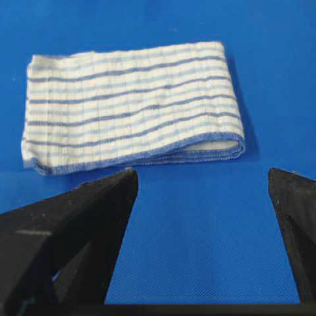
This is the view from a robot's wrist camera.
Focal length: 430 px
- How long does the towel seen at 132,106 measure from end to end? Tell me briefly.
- The span of the towel seen at 132,106 along its longest direction is 183 millimeters.
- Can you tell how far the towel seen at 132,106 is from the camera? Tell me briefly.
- The depth of the towel seen at 132,106 is 381 millimeters.
